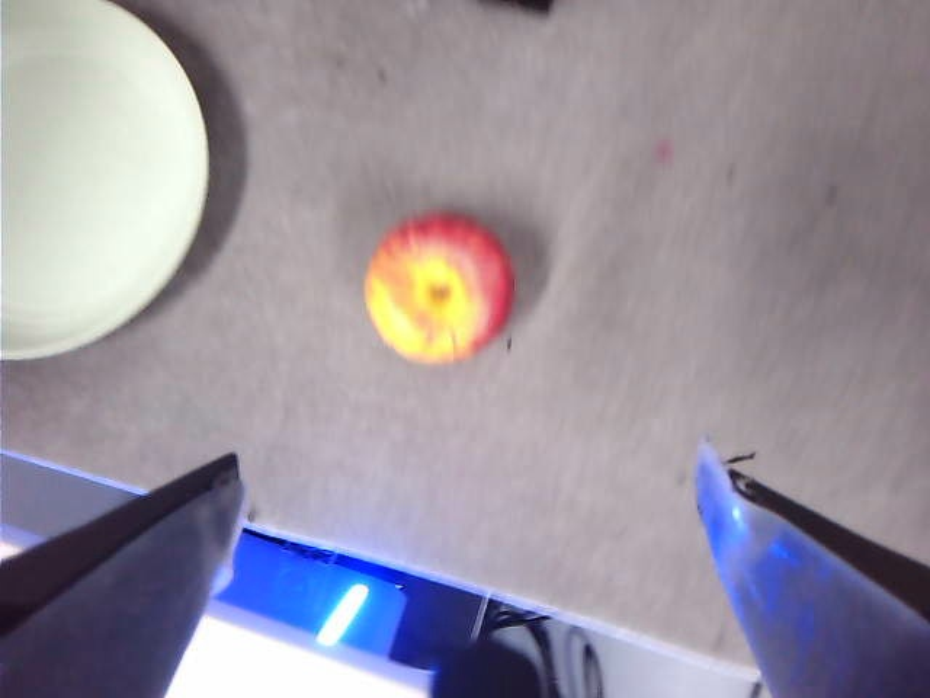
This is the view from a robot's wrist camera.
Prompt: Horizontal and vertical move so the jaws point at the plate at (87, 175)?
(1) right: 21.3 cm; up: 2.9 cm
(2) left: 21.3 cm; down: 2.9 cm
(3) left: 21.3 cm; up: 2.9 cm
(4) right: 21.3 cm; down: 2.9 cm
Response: 3

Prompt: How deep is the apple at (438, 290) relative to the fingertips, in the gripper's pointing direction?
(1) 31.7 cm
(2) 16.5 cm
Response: 2

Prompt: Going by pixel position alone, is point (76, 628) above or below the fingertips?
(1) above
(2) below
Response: 2

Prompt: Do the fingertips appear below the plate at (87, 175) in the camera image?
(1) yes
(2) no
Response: 1

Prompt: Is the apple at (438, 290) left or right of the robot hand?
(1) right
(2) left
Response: 2

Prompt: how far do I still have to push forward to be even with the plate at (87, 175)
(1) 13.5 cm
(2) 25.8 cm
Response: 2

